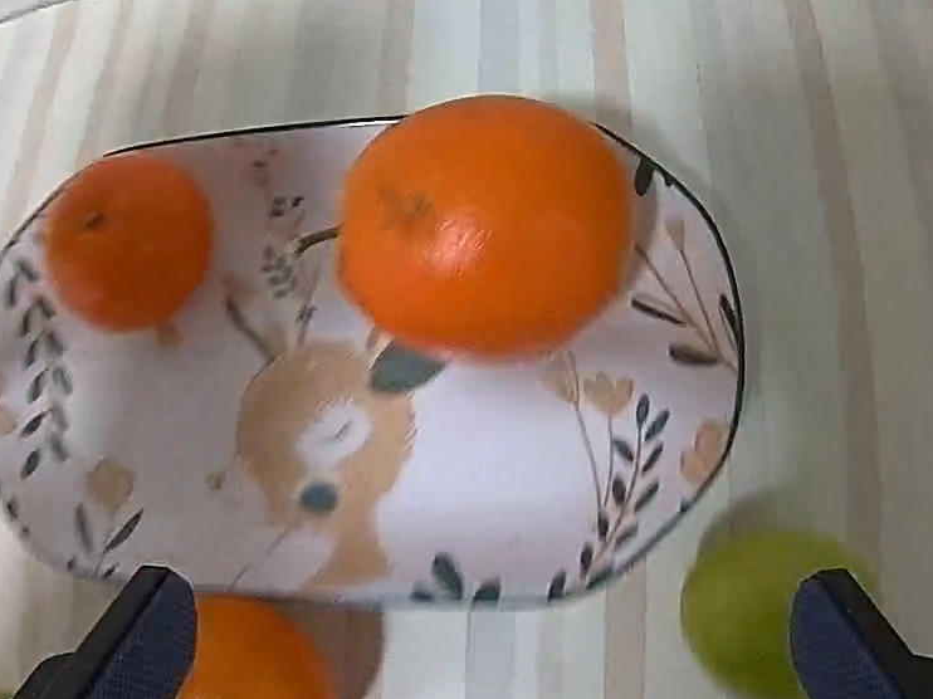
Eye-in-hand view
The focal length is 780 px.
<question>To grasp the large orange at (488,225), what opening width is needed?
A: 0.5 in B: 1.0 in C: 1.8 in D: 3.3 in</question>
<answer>D</answer>
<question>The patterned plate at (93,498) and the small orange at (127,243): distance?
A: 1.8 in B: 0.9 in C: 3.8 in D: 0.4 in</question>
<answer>C</answer>
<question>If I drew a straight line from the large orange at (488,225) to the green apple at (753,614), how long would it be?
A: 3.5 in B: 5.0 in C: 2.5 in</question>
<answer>B</answer>
